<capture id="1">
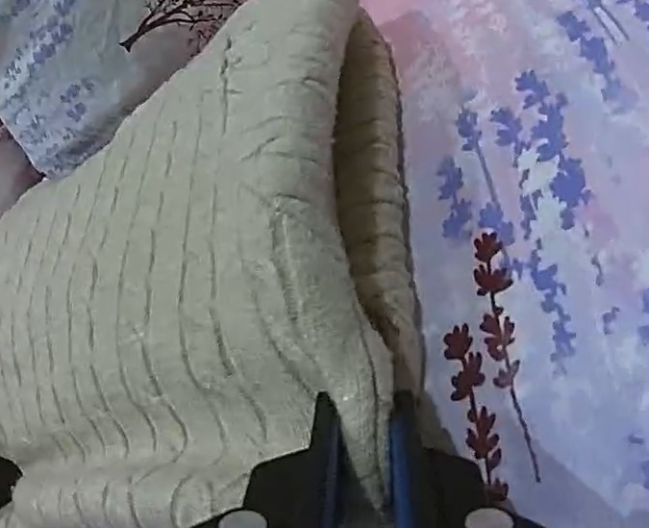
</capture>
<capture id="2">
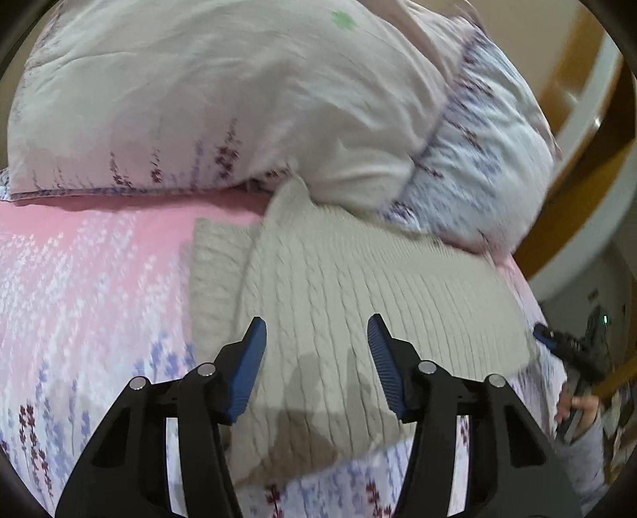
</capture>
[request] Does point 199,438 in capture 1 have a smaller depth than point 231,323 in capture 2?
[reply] Yes.
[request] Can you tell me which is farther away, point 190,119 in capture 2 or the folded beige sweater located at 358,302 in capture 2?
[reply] folded beige sweater located at 358,302 in capture 2
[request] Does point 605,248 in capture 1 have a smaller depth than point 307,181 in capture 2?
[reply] Yes.
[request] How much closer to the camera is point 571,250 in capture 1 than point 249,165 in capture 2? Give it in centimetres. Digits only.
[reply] 6.7
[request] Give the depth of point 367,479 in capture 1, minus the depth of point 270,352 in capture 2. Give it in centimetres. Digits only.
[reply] -3.8
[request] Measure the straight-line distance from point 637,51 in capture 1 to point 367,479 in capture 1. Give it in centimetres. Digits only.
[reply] 14.0
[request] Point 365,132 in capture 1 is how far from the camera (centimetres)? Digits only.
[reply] 18.8
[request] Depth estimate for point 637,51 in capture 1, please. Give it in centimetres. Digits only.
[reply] 14.8
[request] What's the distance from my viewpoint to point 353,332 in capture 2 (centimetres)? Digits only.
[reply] 18.0
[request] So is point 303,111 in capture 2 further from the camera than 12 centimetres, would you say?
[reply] Yes.
